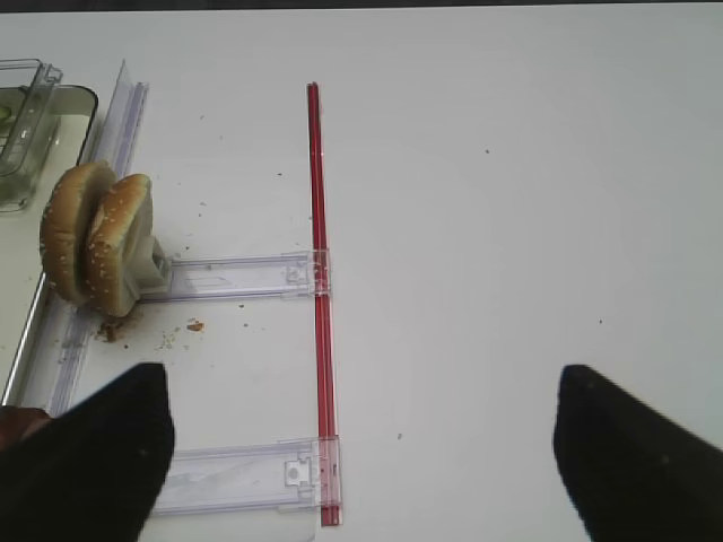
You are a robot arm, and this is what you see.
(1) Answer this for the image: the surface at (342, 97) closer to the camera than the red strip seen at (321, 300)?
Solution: no
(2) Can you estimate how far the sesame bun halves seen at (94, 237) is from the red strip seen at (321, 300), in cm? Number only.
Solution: 15.2
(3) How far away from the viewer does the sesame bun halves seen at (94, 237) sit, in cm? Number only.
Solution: 32.0
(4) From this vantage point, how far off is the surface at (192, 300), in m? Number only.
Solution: 0.391
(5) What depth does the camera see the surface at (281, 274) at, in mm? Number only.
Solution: 407
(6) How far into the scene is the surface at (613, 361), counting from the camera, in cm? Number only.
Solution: 37.4
